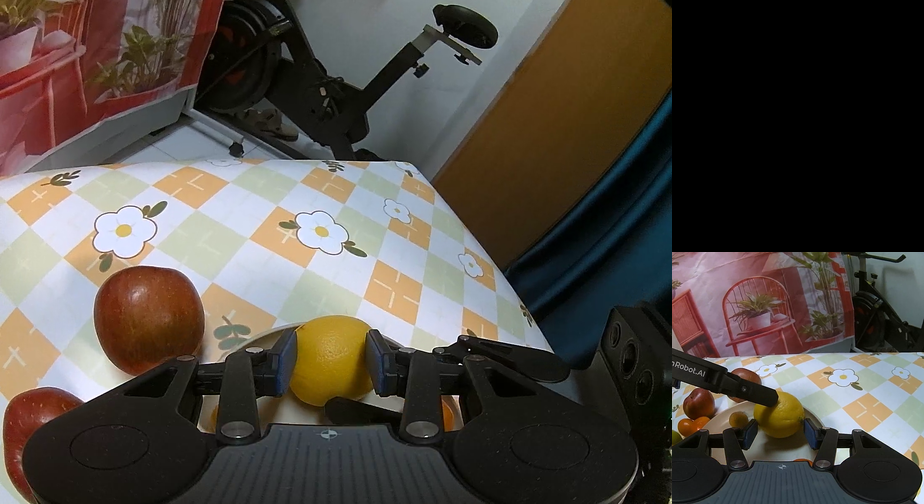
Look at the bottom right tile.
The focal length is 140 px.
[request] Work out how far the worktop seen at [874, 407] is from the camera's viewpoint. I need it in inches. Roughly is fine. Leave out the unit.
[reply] 7
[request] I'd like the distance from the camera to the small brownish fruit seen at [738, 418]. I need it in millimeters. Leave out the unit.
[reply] 185
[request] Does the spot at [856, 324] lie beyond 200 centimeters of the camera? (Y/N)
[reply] N.
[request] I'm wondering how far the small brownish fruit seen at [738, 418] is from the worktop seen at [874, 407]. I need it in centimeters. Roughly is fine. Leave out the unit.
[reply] 19
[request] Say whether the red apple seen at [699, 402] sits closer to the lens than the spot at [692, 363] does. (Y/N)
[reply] N.
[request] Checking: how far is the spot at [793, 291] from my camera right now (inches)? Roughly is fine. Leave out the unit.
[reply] 31
